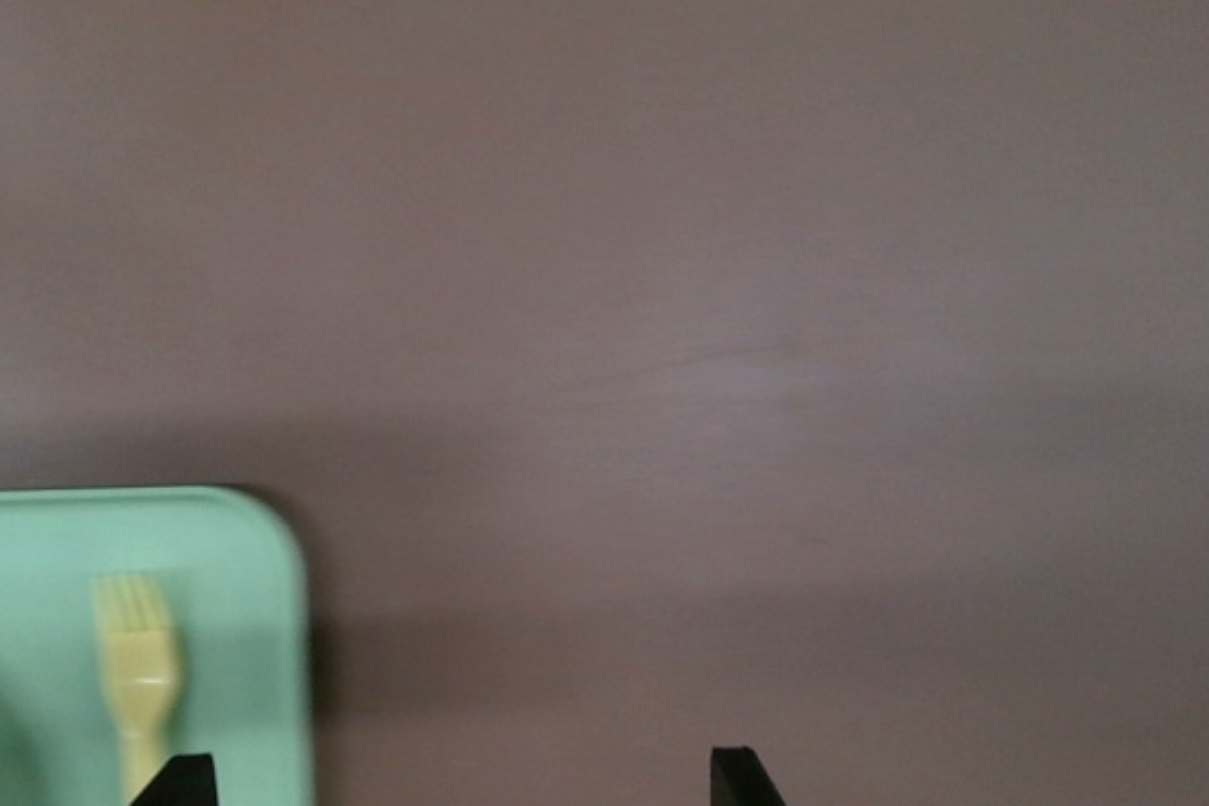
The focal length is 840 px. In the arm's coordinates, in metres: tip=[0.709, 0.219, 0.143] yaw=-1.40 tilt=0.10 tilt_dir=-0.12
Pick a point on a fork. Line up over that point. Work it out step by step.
Fork: at (137, 668)
Going straight down, the gripper lands at: (477, 611)
Offset right in the image ≈ -0.122 m
Offset up in the image ≈ -0.017 m
Image right, in the arm's axes = (cos(yaw), sin(yaw)) = (cos(-1.40), sin(-1.40)) = (0.170, -0.985)
Image up, in the arm's axes = (-sin(yaw), cos(yaw)) = (0.985, 0.170)
Move = offset right × image right + offset up × image up = -0.122 × (0.170, -0.985) + (-0.017) × (0.985, 0.170) = (-0.037, 0.117) m
New position = tip + move = (0.709, 0.219) + (-0.037, 0.117) = (0.672, 0.336) m
Distance to move = √((-0.037)² + 0.117²) = 0.123 m
Already lined up (within 0.02 m)? 0.123 ≥ 0.02, so no
